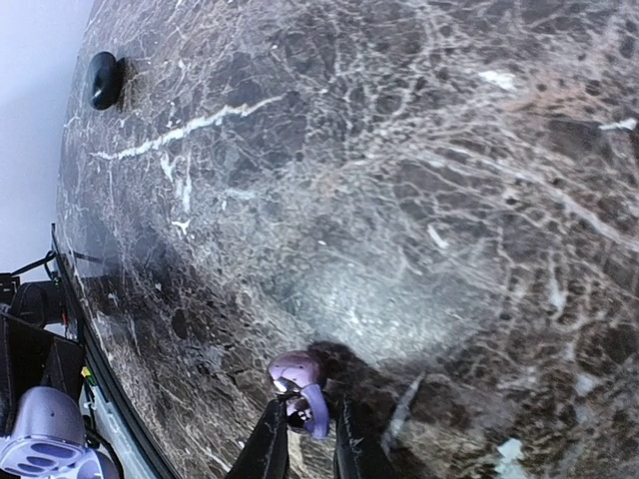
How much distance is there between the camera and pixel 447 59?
0.071 meters

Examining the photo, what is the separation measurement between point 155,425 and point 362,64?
25.5cm

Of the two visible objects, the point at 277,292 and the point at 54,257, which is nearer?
the point at 277,292

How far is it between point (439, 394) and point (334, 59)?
0.099 m

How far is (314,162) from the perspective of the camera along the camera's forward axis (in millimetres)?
101

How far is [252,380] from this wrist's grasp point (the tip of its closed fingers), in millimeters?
39

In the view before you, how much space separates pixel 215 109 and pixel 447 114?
3.91 inches

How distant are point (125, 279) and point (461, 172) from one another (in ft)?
0.736

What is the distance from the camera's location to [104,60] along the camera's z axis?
0.219 meters

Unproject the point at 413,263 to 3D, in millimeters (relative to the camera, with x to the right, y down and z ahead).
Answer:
(25, 6, 81)

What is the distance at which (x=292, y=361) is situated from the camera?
96mm

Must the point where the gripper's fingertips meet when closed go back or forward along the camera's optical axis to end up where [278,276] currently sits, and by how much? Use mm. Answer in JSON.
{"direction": "forward", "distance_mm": 19}

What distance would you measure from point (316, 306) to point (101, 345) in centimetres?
29.5

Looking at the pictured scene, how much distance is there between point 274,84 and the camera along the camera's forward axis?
0.364ft

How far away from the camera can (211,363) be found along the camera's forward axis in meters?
0.145

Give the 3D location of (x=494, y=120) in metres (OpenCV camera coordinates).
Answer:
(0.041, -0.027, 0.066)

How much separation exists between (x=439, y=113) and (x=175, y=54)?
15.7 centimetres

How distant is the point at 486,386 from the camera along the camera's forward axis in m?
0.069

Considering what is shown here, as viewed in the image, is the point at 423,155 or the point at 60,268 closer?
the point at 423,155

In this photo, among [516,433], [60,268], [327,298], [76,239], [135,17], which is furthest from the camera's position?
[60,268]

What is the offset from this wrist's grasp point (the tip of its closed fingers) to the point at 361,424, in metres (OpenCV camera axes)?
(0.012, -0.006, -0.018)

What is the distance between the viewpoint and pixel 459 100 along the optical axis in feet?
0.232

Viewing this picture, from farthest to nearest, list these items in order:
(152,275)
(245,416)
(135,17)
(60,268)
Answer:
(60,268), (135,17), (152,275), (245,416)

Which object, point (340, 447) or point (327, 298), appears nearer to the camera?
point (340, 447)

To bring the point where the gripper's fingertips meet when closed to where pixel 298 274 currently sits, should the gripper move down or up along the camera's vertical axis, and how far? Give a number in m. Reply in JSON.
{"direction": "up", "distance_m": 0.041}

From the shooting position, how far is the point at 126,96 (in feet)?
0.712

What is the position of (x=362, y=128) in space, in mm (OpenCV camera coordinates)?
(14, -30, 89)
